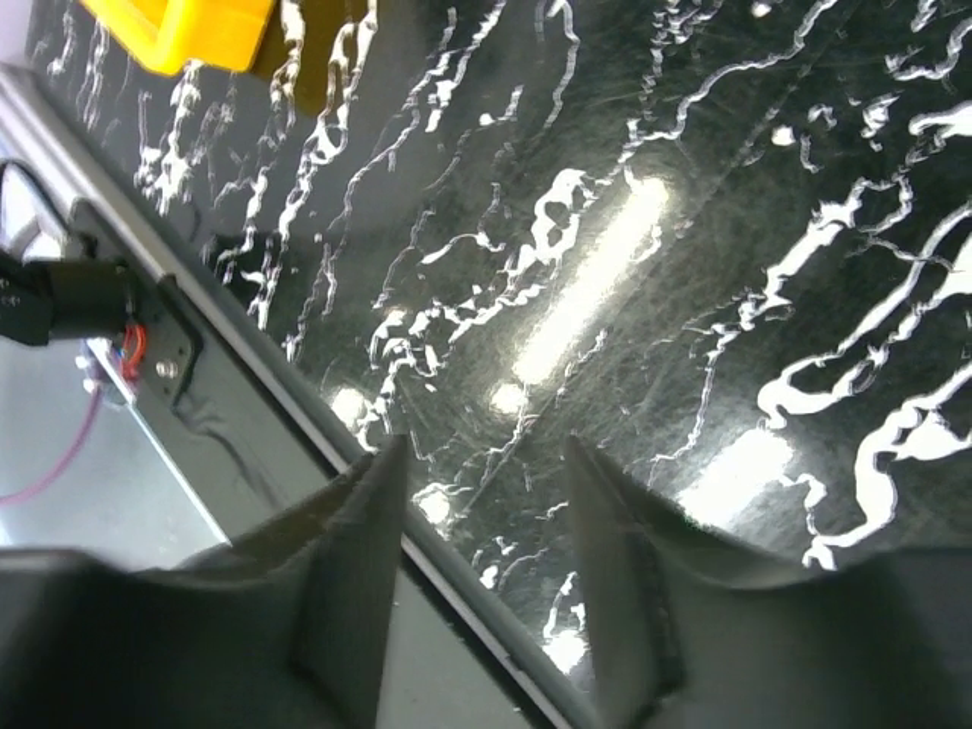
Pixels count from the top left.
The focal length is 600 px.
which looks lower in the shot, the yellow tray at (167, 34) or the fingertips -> The fingertips are lower in the shot.
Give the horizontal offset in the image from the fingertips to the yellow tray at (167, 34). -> It comes to 173 mm to the left.
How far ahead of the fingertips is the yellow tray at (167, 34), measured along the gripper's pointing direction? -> 264 mm along the approach axis.
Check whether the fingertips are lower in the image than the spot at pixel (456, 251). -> Yes.
